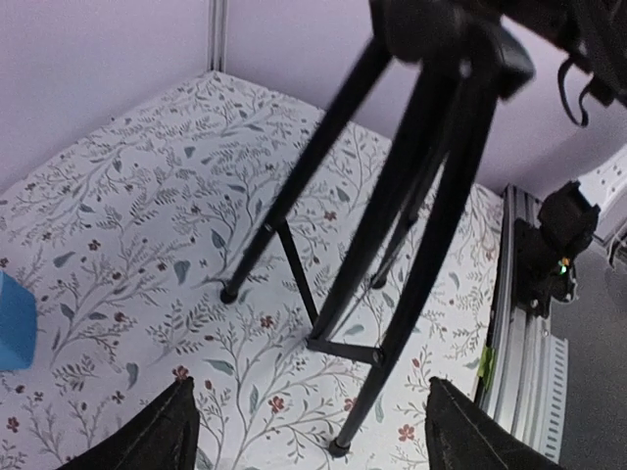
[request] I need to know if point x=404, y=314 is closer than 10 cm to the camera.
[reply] No.
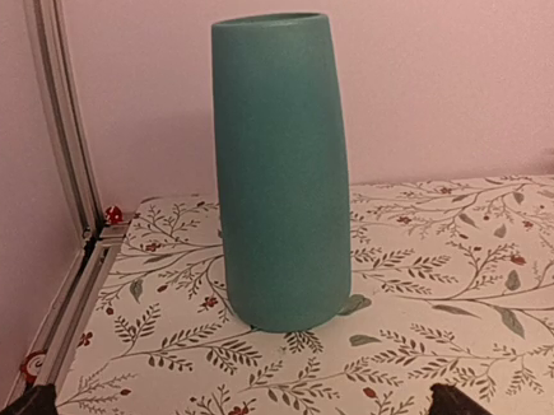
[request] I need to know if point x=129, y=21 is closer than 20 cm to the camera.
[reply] No.
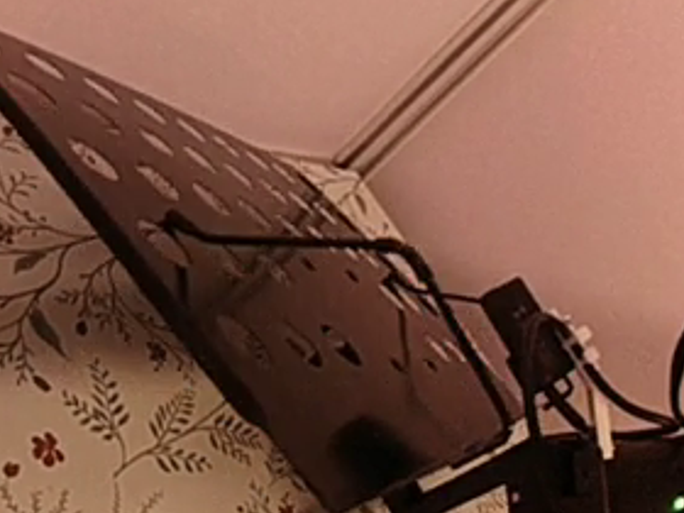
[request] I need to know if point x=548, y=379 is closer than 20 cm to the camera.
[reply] No.
